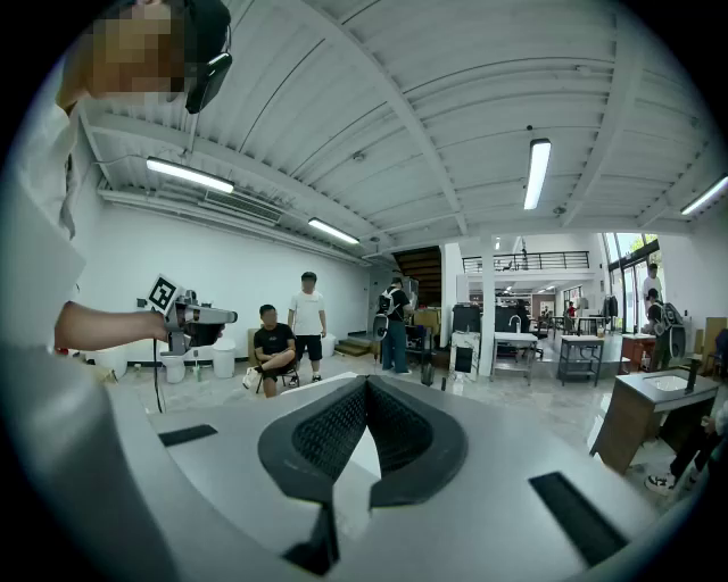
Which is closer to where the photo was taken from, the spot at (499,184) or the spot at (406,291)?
The spot at (499,184)
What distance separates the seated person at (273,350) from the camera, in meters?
About 1.79 meters
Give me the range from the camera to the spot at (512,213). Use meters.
About 2.23 meters
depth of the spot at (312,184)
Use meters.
About 2.12 meters
